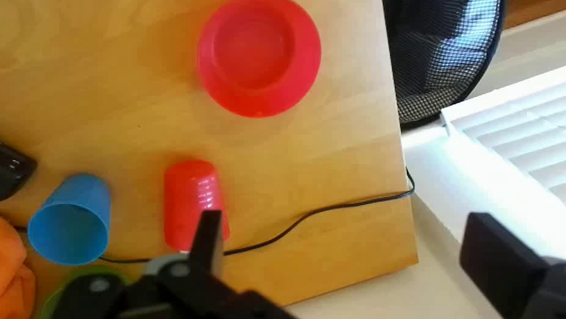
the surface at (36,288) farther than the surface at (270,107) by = 8.9 cm.
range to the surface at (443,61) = 91.6 cm.
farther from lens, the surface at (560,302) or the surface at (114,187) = The surface at (114,187).
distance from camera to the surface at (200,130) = 49.9 cm.
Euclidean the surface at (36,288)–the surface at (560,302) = 60.1 cm.
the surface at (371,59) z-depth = 50.0 cm.
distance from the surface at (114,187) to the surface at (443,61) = 69.2 cm.
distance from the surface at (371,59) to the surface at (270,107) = 13.0 cm.
